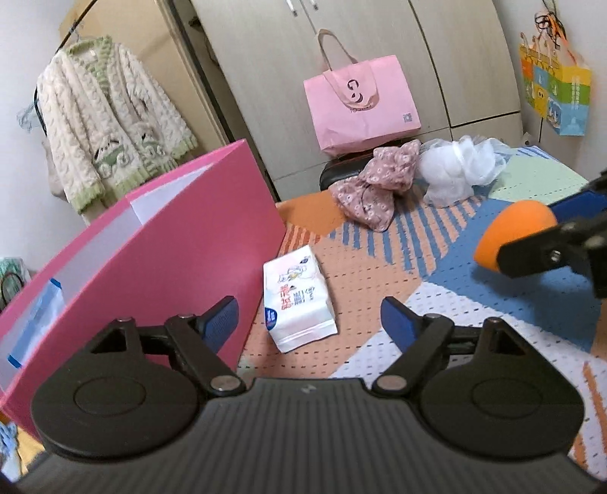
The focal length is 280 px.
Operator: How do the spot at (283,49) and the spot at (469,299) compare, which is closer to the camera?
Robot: The spot at (469,299).
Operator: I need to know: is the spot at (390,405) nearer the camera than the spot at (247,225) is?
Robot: Yes.
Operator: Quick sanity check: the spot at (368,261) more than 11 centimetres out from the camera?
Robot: Yes.
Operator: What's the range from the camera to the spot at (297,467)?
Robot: Approximately 3.6 centimetres.
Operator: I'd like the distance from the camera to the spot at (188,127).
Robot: Approximately 107.2 centimetres.
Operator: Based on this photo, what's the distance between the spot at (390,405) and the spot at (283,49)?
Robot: Approximately 99.5 centimetres.
